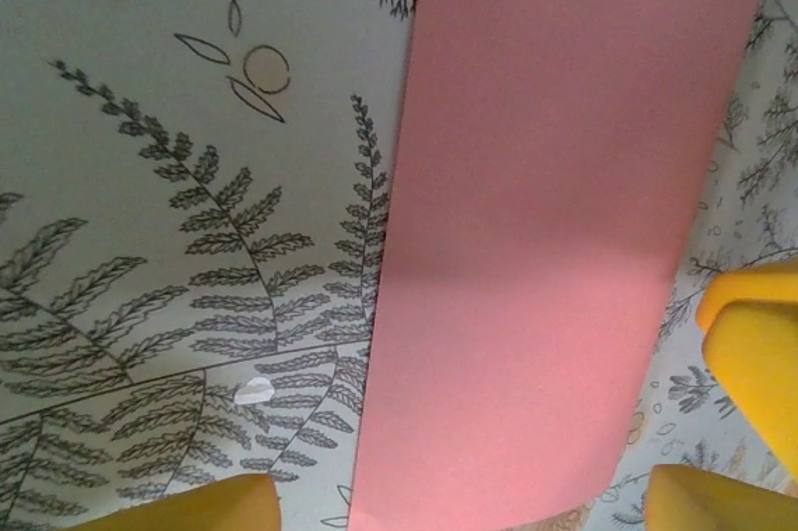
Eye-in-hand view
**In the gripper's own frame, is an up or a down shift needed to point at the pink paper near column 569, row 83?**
Up.

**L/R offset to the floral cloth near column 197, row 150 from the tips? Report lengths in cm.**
Left: 4.2 centimeters.

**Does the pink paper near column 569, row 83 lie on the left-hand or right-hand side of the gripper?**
Right.

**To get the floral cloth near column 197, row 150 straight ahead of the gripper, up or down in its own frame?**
Up.

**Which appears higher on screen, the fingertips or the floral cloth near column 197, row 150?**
The floral cloth near column 197, row 150.

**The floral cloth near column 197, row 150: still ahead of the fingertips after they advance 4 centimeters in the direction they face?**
No.

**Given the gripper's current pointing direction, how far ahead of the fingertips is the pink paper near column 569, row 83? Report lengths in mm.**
63 millimeters.

